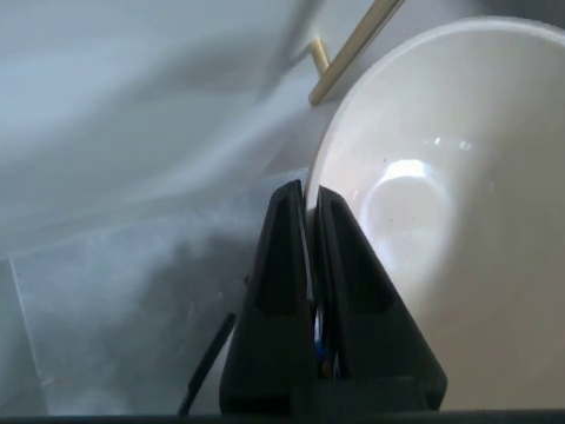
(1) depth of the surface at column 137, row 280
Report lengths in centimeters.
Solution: Around 75.5 cm
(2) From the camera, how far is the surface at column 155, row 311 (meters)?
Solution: Around 0.762 m
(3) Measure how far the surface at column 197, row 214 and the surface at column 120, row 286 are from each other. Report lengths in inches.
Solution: Around 8.0 in
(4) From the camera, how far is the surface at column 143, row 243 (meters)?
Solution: Around 0.759 m
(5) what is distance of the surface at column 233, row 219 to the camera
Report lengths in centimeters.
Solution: Around 81.4 cm
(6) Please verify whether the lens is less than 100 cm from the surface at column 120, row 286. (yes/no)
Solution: Yes
